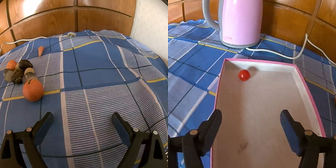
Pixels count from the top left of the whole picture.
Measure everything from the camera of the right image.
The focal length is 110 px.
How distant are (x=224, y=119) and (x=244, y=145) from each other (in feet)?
0.19

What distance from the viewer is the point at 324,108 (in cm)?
23.1

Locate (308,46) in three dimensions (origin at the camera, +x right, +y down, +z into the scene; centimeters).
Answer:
(25.7, -17.1, 41.9)

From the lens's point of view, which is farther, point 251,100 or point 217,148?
point 251,100

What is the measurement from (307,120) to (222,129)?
0.553 ft

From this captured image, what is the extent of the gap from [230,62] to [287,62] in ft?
0.59

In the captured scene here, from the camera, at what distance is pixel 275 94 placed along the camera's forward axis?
230mm

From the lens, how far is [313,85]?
27.9cm

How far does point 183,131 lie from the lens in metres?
0.15

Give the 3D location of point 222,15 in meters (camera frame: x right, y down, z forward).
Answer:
(-0.088, -0.206, 0.264)

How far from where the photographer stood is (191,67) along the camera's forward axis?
0.26 meters

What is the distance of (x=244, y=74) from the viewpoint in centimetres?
22.9

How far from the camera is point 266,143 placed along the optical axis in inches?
6.23

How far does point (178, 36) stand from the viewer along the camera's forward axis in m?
0.39

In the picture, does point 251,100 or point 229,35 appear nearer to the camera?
point 251,100

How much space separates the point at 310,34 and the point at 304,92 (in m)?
0.32

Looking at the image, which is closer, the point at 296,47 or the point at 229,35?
the point at 229,35
